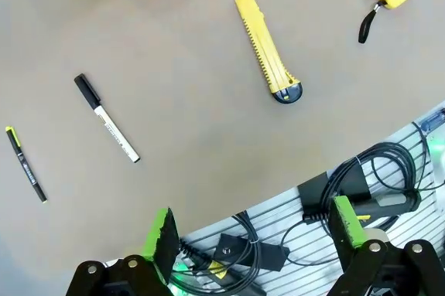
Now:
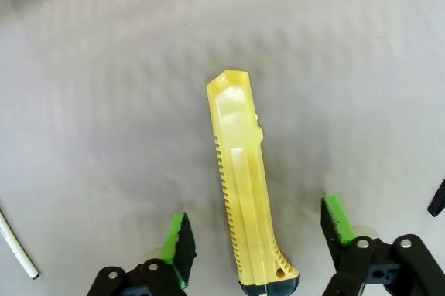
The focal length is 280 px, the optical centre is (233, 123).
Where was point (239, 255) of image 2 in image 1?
[267, 73]
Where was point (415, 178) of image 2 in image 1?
[342, 24]
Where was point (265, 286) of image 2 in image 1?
[285, 89]
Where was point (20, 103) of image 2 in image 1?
[131, 35]
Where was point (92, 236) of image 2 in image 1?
[184, 99]
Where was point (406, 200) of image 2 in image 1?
[342, 36]
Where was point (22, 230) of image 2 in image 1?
[128, 124]
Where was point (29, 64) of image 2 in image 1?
[136, 13]
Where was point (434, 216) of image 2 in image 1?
[363, 43]
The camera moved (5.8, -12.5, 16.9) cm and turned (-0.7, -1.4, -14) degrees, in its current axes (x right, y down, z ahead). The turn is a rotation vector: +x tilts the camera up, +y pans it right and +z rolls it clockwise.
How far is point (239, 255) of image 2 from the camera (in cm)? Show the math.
In image 1: (267, 73)
Lens distortion: too large to triangulate
Depth by eye ≈ 14.9 cm
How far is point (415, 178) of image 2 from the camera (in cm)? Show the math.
In image 1: (342, 24)
Lens distortion: too large to triangulate
Depth by eye ≈ 14.8 cm
